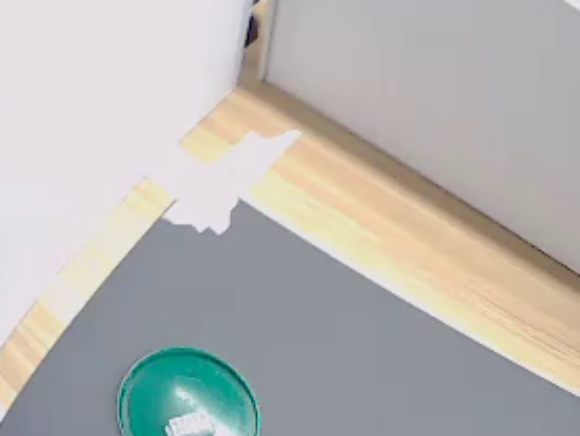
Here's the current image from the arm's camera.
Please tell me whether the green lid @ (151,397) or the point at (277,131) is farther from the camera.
point at (277,131)

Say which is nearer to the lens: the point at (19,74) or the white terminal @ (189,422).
point at (19,74)

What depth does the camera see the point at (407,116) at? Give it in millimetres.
407

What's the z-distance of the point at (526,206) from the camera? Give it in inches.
15.5

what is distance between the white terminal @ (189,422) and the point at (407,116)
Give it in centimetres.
25.3

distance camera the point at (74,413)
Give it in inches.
12.4

